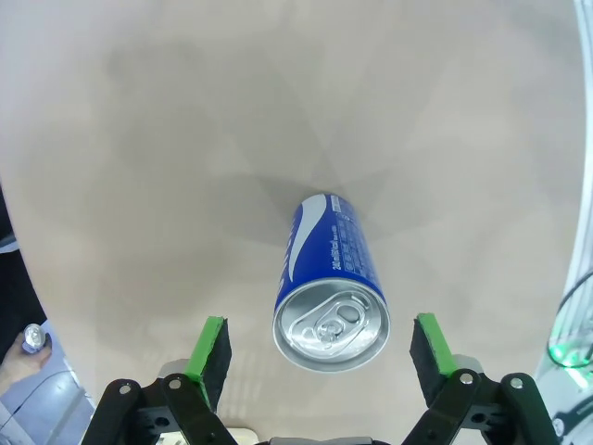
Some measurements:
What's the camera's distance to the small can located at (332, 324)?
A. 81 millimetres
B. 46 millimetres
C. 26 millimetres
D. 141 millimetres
D. 141 millimetres
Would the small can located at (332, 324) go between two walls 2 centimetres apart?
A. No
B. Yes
A. No
